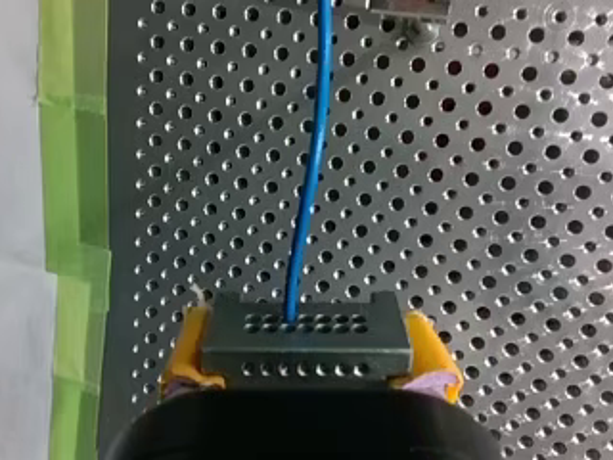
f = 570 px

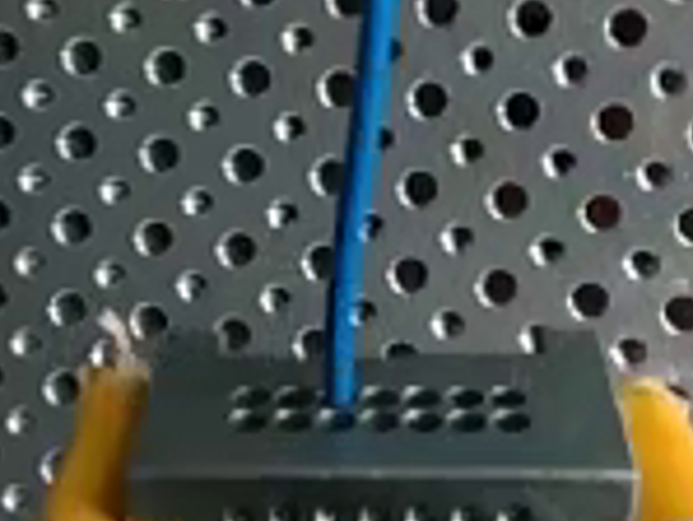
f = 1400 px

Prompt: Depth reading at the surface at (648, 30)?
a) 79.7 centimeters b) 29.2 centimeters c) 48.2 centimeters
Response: b) 29.2 centimeters

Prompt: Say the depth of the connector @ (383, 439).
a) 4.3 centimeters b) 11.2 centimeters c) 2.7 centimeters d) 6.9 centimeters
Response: b) 11.2 centimeters

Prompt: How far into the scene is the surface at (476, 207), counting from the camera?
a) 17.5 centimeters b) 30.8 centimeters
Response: b) 30.8 centimeters

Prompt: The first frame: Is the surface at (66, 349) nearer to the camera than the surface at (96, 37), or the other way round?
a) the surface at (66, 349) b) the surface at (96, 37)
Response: b) the surface at (96, 37)

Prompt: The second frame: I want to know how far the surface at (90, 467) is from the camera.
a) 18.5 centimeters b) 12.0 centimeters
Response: b) 12.0 centimeters

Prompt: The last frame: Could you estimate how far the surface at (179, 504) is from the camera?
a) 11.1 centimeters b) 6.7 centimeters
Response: a) 11.1 centimeters

